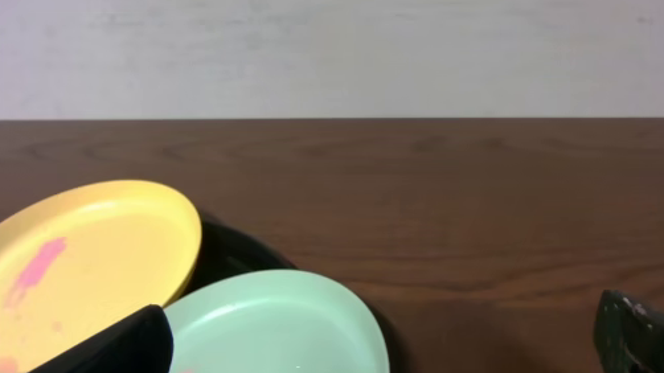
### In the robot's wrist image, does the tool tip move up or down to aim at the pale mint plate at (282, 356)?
Down.

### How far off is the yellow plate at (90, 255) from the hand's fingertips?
0.359 m.

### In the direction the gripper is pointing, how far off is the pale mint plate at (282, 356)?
0.122 m.

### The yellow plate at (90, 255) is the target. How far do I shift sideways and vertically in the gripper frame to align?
Left: 0.239 m; down: 0.140 m.

